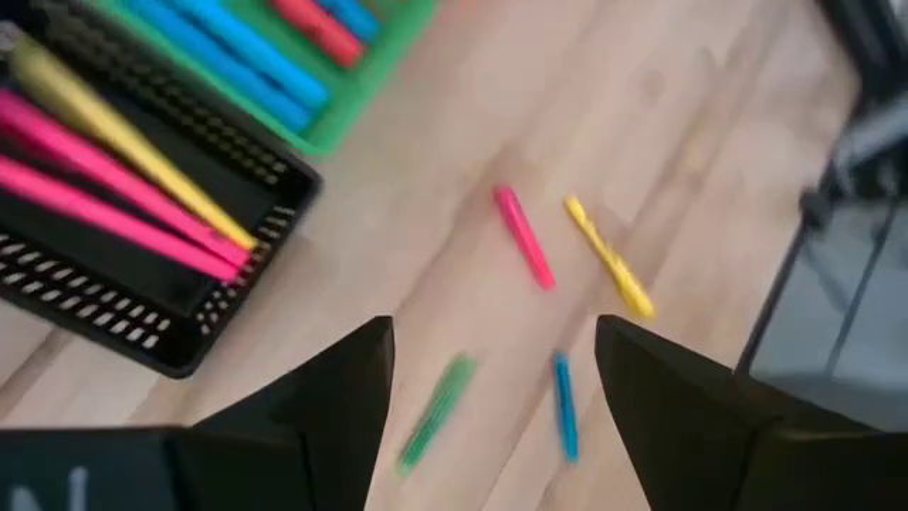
Along the hand's up/down axis, how far is the blue marker @ (562, 369) from the gripper's pointing line? A rough figure will do. Write numbers in words.
=> down by one hundred forty-five millimetres
If we only count the gripper's forward direction, how far is the blue marker @ (562, 369) from the fingertips? A rough figure will do. Write numbers in words.
=> two hundred seven millimetres
Are my finger tips less than 700 millimetres off from the yellow marker @ (634, 297)? Write 1 for yes and 0 for no.
=> 1
left or right for the pink marker @ (505, 198)
=> right
Which side of the fingers is the blue marker @ (562, 369) on, and how far over? A rough figure will do. Write numbers in words.
=> right by seventy millimetres
